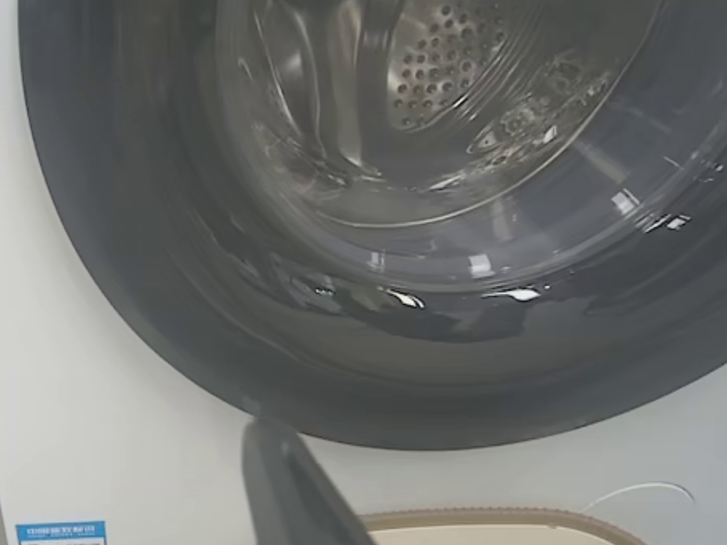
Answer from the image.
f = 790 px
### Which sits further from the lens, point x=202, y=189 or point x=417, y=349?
point x=417, y=349

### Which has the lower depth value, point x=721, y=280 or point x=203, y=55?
point x=203, y=55

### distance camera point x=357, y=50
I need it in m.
0.476

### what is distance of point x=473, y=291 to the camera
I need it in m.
0.531

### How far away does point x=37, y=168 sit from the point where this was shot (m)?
0.396

